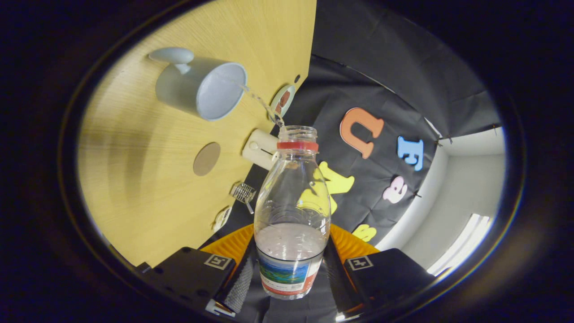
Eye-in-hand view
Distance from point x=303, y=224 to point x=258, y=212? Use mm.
34 mm
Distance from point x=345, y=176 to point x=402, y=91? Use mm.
843 mm
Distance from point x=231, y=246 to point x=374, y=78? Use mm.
1178 mm
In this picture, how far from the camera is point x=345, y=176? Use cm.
92.1 cm
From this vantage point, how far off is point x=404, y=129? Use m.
0.867 m
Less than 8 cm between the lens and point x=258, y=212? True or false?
False
